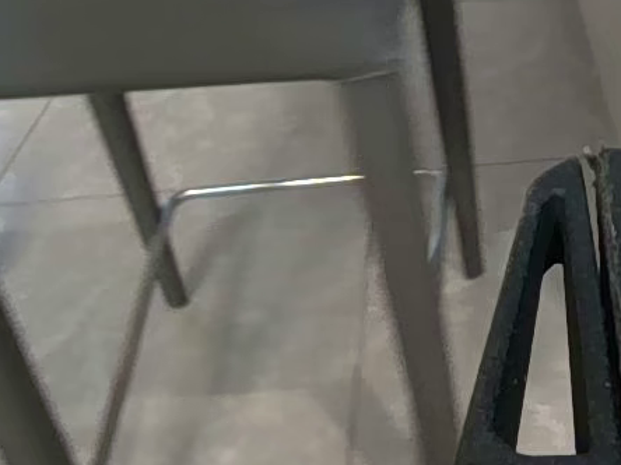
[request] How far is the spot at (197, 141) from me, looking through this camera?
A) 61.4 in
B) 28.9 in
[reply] A)
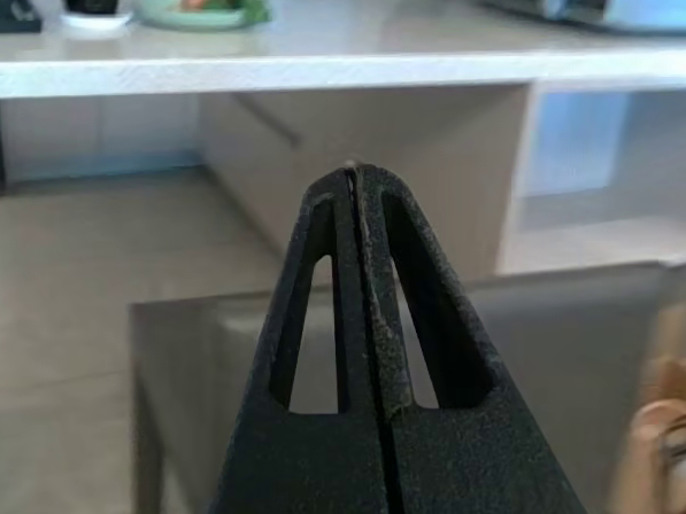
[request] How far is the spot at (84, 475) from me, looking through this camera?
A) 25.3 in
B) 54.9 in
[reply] B)
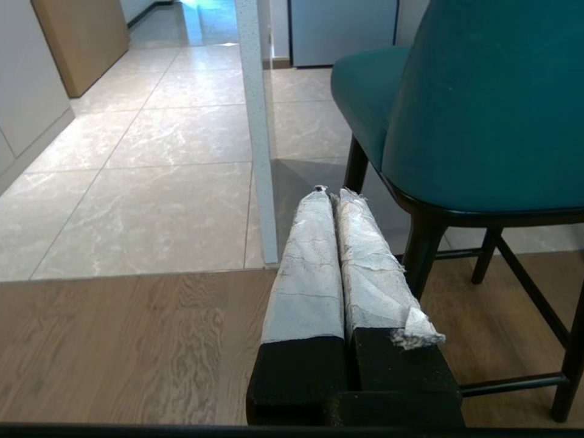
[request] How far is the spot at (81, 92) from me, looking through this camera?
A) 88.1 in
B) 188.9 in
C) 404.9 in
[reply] A)
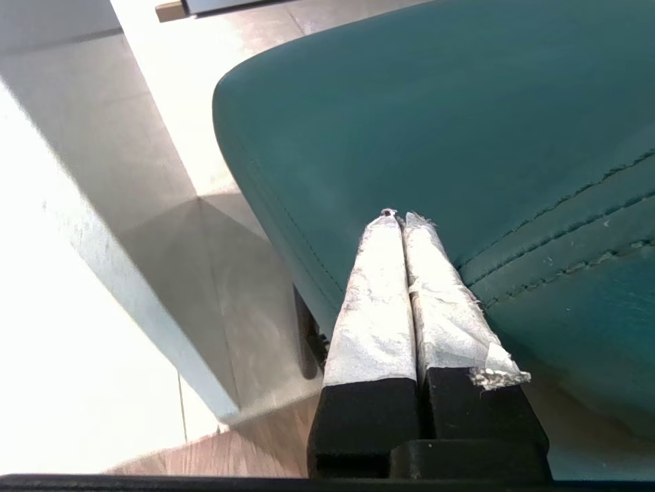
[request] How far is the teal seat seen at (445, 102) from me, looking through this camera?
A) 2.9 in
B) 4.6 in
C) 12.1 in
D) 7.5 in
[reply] C)
